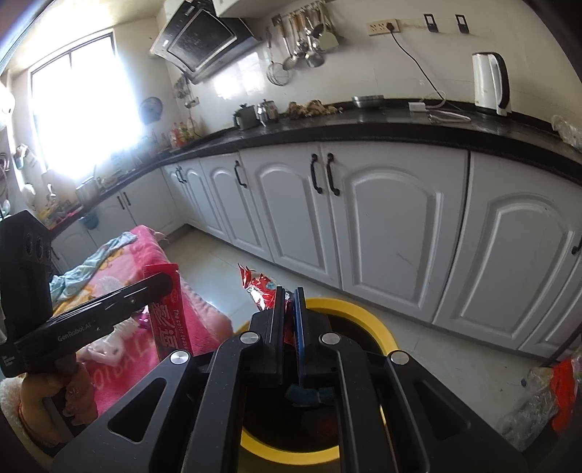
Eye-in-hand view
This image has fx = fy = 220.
Point (x=305, y=127) is at a depth of 0.55 m.
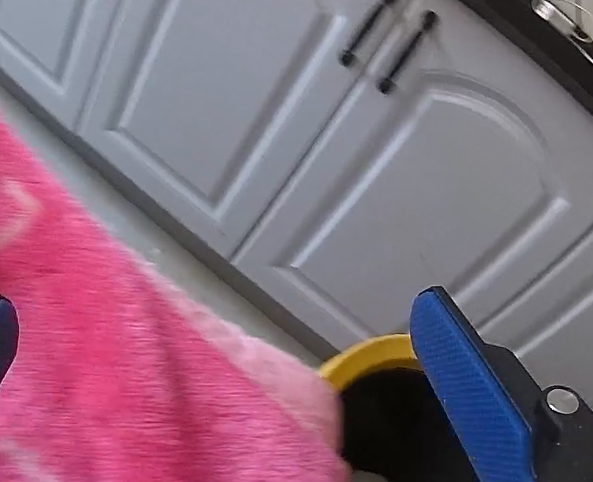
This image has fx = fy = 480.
Point (x=233, y=307) is at a depth of 0.94 m.
